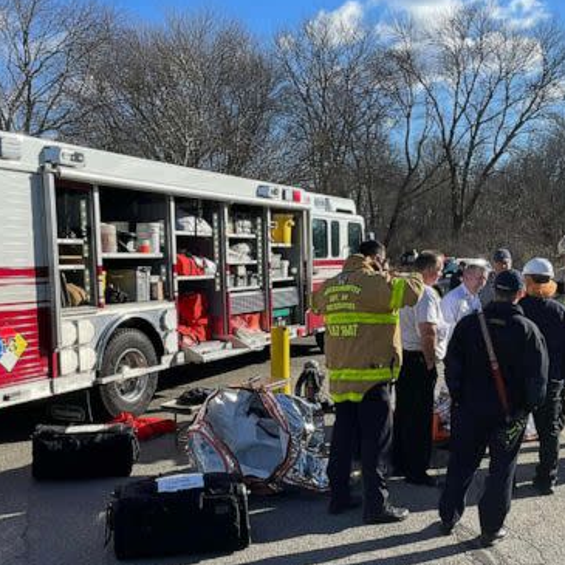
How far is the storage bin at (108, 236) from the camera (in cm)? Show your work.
Edge pixels: (108, 222), (110, 253)
True size ≈ 32.4 cm
Size in the image = √((110 - 108)² + (253 - 222)²) = 31 px
Focal length ≈ 710 px
Depth = focal length × true size / size in the image = 710 × 32.4 / 31 = 742.1 cm
